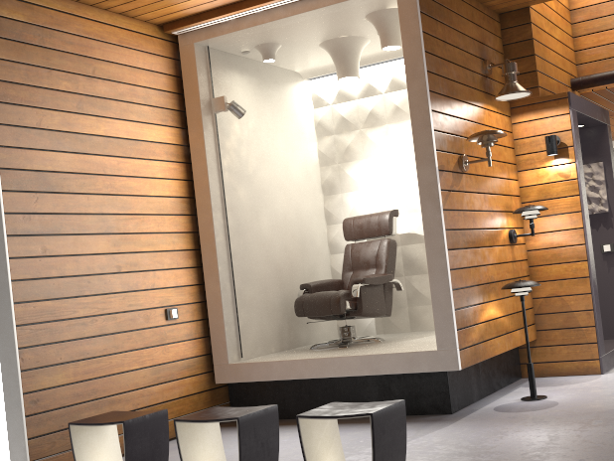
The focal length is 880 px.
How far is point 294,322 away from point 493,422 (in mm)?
2472

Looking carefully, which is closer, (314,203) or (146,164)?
(146,164)

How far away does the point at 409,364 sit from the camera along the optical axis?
19.4ft

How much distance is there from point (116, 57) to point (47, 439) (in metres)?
2.66

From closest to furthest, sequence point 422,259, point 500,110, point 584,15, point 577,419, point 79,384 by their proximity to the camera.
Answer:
point 577,419 → point 79,384 → point 500,110 → point 422,259 → point 584,15

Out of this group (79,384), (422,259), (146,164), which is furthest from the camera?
(422,259)

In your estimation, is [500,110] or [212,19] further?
[500,110]

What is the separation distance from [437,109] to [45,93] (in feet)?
8.33

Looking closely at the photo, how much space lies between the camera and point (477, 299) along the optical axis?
20.1 ft

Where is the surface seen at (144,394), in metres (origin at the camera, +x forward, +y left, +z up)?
(6.17, 1.11, -1.13)

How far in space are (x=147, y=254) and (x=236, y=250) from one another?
0.83m

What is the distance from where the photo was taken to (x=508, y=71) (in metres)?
6.71

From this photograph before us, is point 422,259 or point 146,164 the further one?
point 422,259

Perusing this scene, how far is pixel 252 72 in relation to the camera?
24.5ft

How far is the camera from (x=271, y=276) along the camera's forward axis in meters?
7.32

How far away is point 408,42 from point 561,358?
9.69 feet

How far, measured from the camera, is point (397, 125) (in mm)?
7782

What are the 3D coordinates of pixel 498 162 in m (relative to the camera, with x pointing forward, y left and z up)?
(6.87, -1.51, 0.54)

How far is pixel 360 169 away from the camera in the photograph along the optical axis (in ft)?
26.2

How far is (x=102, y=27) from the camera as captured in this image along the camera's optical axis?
248 inches

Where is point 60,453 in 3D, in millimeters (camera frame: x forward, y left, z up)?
(5525, 1504, -1368)

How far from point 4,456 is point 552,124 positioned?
15.5 ft

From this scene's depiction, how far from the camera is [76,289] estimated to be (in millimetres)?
5783
